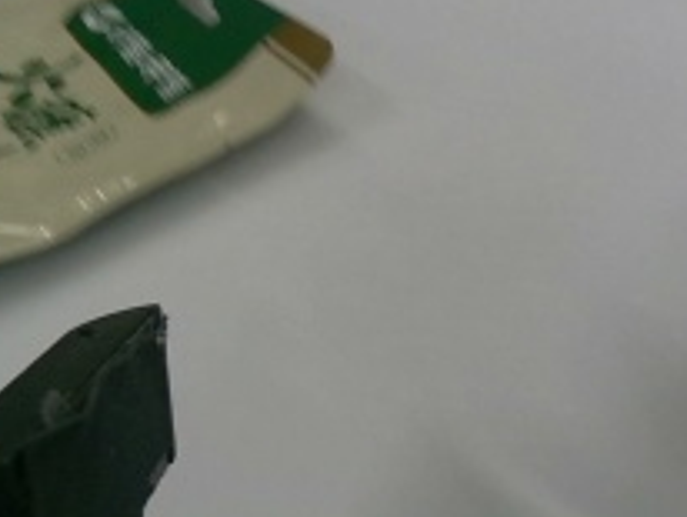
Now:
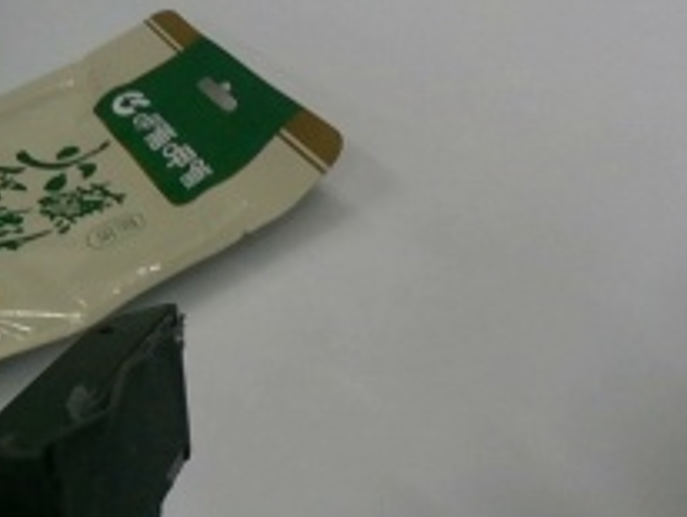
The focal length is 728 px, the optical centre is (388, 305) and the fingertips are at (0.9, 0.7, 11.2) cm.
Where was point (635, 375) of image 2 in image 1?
[642, 316]
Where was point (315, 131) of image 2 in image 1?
[302, 39]
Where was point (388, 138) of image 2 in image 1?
[381, 52]
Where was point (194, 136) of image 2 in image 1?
[171, 49]
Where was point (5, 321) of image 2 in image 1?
out of view
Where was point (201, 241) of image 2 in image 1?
[179, 154]
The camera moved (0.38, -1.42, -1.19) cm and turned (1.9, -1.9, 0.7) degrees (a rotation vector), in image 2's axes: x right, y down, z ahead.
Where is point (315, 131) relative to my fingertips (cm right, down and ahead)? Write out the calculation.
Same point in image 1: (302, 39)
Lens distortion: small
With the camera's turn undone = (302, 39) rotated by (-1.9, 1.9, -0.7) degrees = (324, 68)
Disparity in y = 68 - 131 = -63 px
Pixels from centre = 68 - 305 = -237 px
Depth = (focal length · move down - pixels from centre · move ahead) / disparity = (728 · (-1.42) - (-237) · (-1.19)) / (-63) = (-1033.76 - 282.03) / (-63) = -1315.79 / (-63) = 20.9 cm
Right of the camera = (x - centre x) · depth / focal length = (315 - 388) · 20.9 / 728 = -2.1 cm
Down from the camera = (y - centre y) · depth / focal length = (131 - 305) · 20.9 / 728 = -5.0 cm
Offset = (right, down, depth) - fingertips = (-2.1, -5.0, 20.9) - (0.9, 0.7, 11.2) = (-3.0, -5.7, 9.7) cm
Between the fingers? no
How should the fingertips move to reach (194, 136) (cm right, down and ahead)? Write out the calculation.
Same point in image 1: (171, 49)
Lens distortion: small
With the camera's turn undone = (171, 49) rotated by (-1.9, 1.9, -0.7) degrees = (196, 81)
Disparity in y = 81 - 136 = -55 px
Pixels from centre = 81 - 305 = -224 px
Depth = (focal length · move down - pixels from centre · move ahead) / disparity = (728 · (-1.42) - (-224) · (-1.19)) / (-55) = (-1033.76 - 266.56) / (-55) = -1300.32 / (-55) = 23.6 cm
Right of the camera = (x - centre x) · depth / focal length = (194 - 388) · 23.6 / 728 = -6.3 cm
Down from the camera = (y - centre y) · depth / focal length = (136 - 305) · 23.6 / 728 = -5.5 cm
Offset = (right, down, depth) - fingertips = (-6.3, -5.5, 23.6) - (0.9, 0.7, 11.2) = (-7.2, -6.2, 12.4) cm
Between the fingers? no
